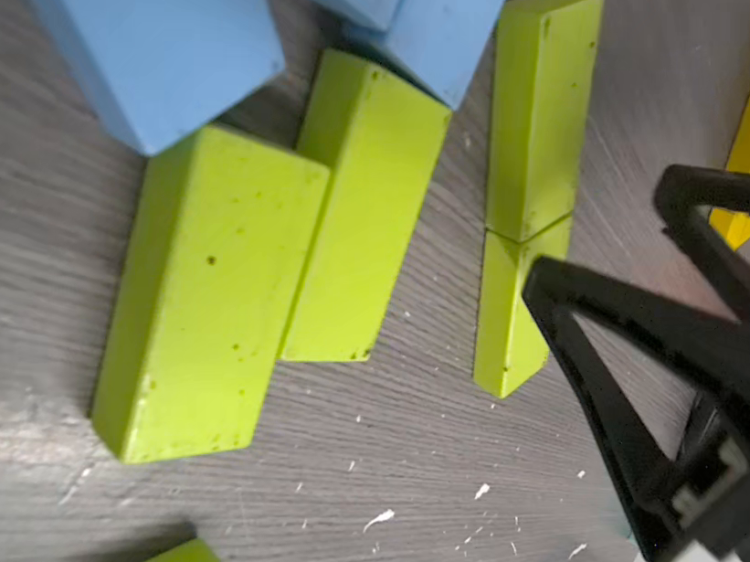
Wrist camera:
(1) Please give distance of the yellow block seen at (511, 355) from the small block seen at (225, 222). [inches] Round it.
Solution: About 5 inches.
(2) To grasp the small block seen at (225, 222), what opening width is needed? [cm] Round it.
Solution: About 3 centimeters.
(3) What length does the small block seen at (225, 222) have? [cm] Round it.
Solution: About 6 centimeters.
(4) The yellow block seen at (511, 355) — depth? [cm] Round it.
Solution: About 21 centimeters.
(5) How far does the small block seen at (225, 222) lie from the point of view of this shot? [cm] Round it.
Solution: About 11 centimeters.
